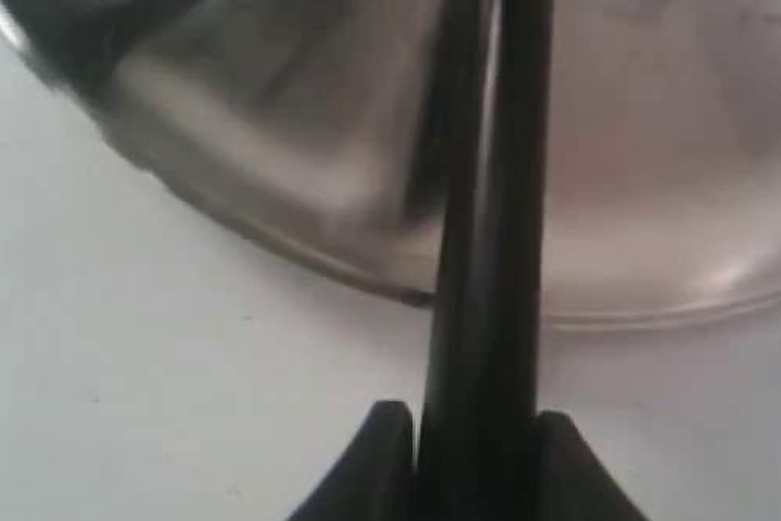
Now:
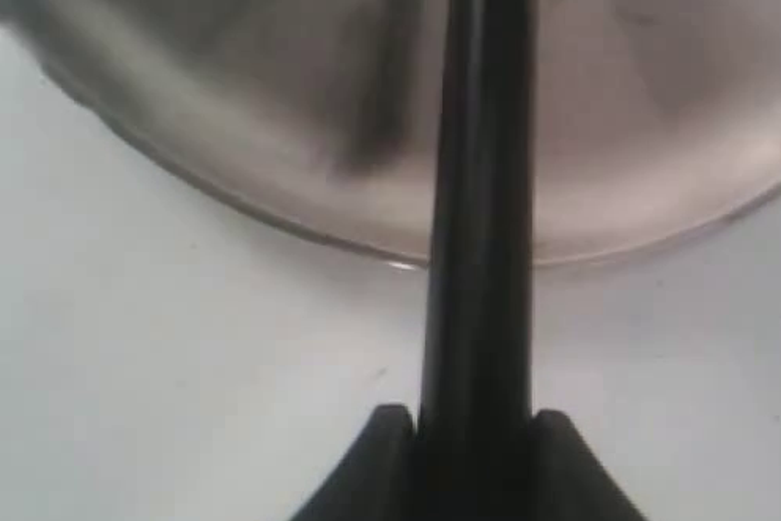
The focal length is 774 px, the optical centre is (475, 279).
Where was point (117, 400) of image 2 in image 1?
[170, 482]
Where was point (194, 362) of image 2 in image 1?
[263, 432]
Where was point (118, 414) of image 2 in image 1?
[172, 500]
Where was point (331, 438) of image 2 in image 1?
out of view
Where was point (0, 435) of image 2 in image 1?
out of view
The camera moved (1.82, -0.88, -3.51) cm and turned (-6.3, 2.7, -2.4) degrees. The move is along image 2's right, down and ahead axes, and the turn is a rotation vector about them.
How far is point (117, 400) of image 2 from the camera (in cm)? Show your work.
In image 1: (170, 482)
Lens distortion: small
Without the rotation = (170, 482) rotated by (6.3, -2.7, 2.4) degrees = (128, 383)
Parallax in y = 383 - 400 = -17 px
Pixels from centre = 383 - 279 = 104 px
Depth = (focal length * move down - pixels from centre * move ahead) / parallax = (774 * (-0.88) - 104 * (-3.51)) / (-17) = (-681.12 - (-365.04)) / (-17) = -316.08 / (-17) = 18.6 cm
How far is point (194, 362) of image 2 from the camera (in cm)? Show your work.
In image 1: (263, 432)
Lens distortion: small
Without the rotation = (263, 432) rotated by (6.3, -2.7, 2.4) degrees = (222, 337)
Parallax in x = 222 - 194 = 28 px
Pixels from centre = 222 - 475 = -253 px
Depth = (focal length * move right - pixels from centre * move ahead) / parallax = (774 * 1.82 - (-253) * (-3.51)) / 28 = (1408.68 - 888.03) / 28 = 520.65 / 28 = 18.6 cm
